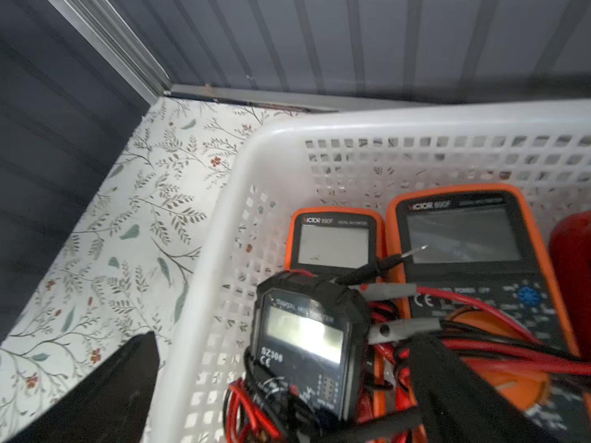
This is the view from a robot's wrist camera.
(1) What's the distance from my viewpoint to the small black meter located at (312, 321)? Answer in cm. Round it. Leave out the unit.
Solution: 15
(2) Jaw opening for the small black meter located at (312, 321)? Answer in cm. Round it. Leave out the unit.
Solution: 6
